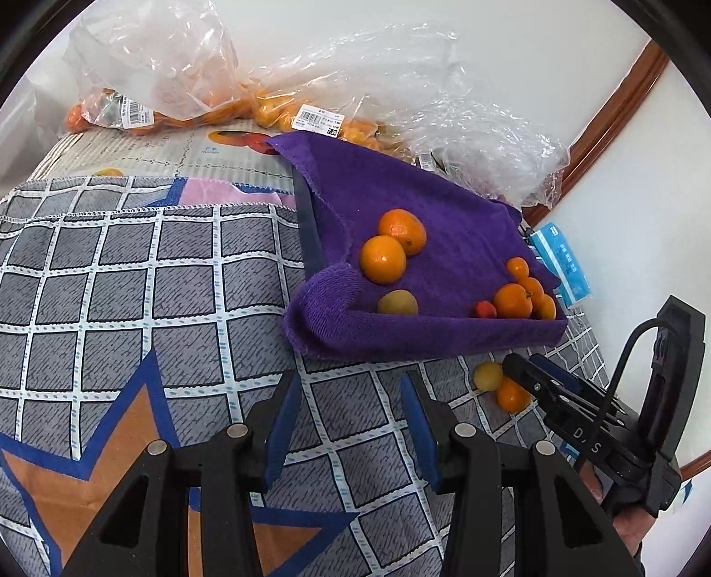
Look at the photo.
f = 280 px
> I want to know how far the checked cloth at column 130, row 282 is from the camera. A rough figure will do.
Measured from the camera, the checked cloth at column 130, row 282 is 120 mm away.
> how much further is the point at column 403, row 135 than the point at column 415, row 475 from the cam
A rough figure will do.
The range offset of the point at column 403, row 135 beyond the point at column 415, row 475 is 207 mm.
> Based on this photo, what's the distance between the checked cloth at column 130, row 282 and the point at column 403, row 135? A rough figure will do.
The 3D distance between the checked cloth at column 130, row 282 and the point at column 403, row 135 comes to 351 mm.
> Is the point at column 115, row 305 at less than 79 mm from the camera? True or false?
false
> How much further away from here is the point at column 448, row 302 than the point at column 244, row 332? A rough figure will do.
The depth gap between the point at column 244, row 332 and the farther point at column 448, row 302 is 95 mm.
> Please identify which of the point at column 129, row 315 and the point at column 449, row 336 is nearest the camera.
Comparing the point at column 129, row 315 with the point at column 449, row 336, the nearer to the camera is the point at column 129, row 315.
